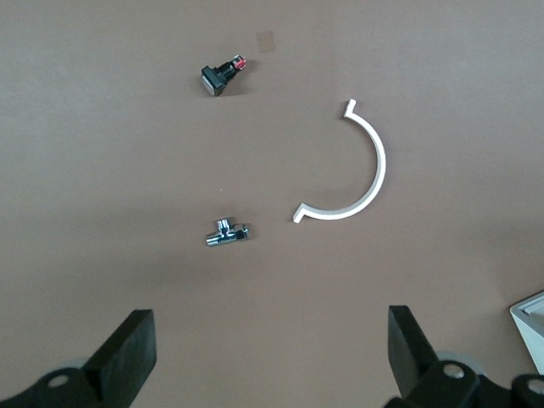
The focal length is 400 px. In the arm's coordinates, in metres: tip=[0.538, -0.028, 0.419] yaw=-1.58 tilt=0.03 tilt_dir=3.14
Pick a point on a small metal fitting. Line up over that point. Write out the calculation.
Small metal fitting: at (230, 233)
Spot straight below the gripper: (292, 176)
Error right in the image: about -0.090 m
Error up in the image: about -0.080 m
Image right, in the arm's axes = (cos(yaw), sin(yaw)) = (cos(-1.58), sin(-1.58)) = (-0.009, -1.000)
Image up, in the arm's axes = (-sin(yaw), cos(yaw)) = (1.000, -0.009)
Move = error right * image right + error up * image up = -0.090 * (-0.009, -1.000) + (-0.080) * (1.000, -0.009) = (-0.079, 0.091) m
New position = tip + move = (0.538, -0.028) + (-0.079, 0.091) = (0.459, 0.063) m
Length of the move = sqrt((-0.079)^2 + 0.091^2) = 0.121 m
Already lined up (within 0.02 m)? 0.121 >= 0.02, so no
